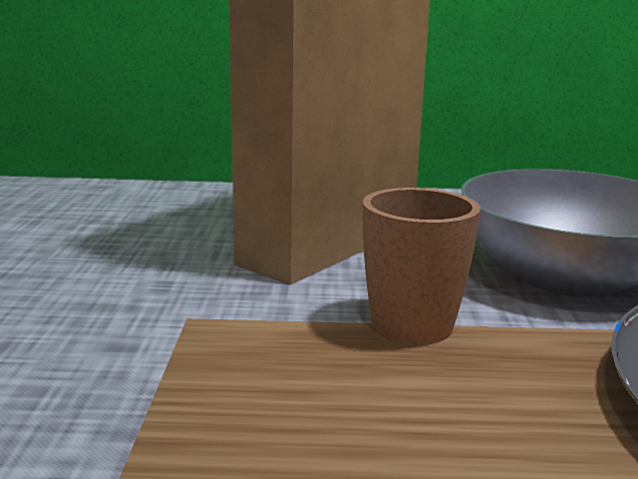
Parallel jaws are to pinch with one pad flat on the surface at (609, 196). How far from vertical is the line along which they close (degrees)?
71°.
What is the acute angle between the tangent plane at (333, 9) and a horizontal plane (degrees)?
90°.
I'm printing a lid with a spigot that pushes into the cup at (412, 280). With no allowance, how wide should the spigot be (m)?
0.049 metres.
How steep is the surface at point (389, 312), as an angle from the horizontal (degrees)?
80°.
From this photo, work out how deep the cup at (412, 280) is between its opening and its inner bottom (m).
0.059 metres.
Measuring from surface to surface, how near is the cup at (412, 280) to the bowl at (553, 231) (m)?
0.033 metres.
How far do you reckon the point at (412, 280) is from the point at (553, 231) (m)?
0.088 metres.
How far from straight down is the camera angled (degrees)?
70°.
